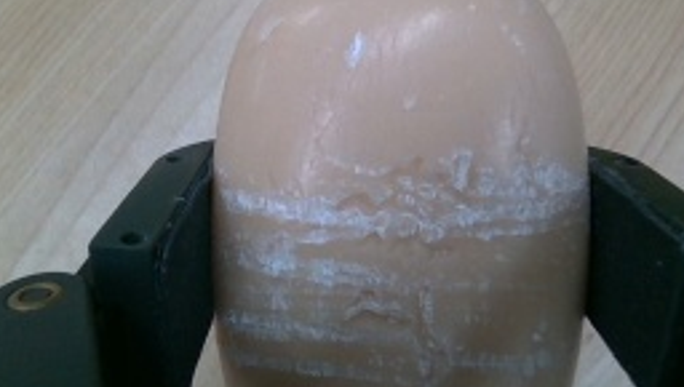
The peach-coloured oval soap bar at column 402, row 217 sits 7.1 cm from the camera.
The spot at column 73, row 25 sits 15.7 cm from the camera.
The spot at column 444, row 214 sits 7.1 cm from the camera.
